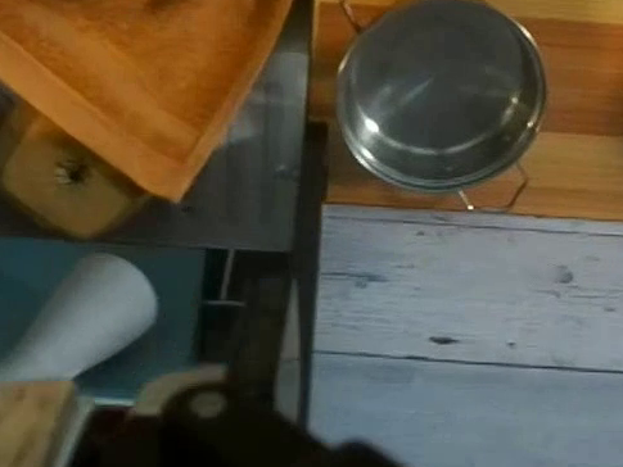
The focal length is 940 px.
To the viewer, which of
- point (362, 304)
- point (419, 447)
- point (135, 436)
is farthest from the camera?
point (362, 304)

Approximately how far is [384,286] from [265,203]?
3.41 inches

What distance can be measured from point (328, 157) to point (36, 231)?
14.4 centimetres

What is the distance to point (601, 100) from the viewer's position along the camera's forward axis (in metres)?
0.449

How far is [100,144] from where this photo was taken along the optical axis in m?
0.413

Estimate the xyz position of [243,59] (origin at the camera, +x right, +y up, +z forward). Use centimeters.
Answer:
(-3.2, 8.3, 45.2)

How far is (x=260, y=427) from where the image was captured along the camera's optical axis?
0.113 meters

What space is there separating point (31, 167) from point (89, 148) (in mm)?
29

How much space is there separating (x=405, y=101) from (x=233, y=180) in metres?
0.100

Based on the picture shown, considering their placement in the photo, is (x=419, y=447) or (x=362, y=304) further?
(x=362, y=304)

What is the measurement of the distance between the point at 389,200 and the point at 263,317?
357 millimetres

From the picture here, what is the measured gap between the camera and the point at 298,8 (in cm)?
46.1

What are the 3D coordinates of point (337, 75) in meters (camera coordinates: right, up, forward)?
(0.013, 0.075, 0.445)

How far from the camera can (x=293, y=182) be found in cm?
48.9

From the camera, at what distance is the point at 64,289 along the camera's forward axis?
362mm

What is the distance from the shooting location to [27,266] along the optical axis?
0.430 metres

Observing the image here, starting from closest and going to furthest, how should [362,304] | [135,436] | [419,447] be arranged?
[135,436] < [419,447] < [362,304]

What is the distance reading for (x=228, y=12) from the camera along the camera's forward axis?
44.9 cm

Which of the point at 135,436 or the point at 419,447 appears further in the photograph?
the point at 419,447

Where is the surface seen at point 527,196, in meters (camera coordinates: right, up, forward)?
(0.113, 0.019, 0.483)

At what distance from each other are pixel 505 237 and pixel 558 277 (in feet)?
0.127

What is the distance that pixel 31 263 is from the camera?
0.432 metres
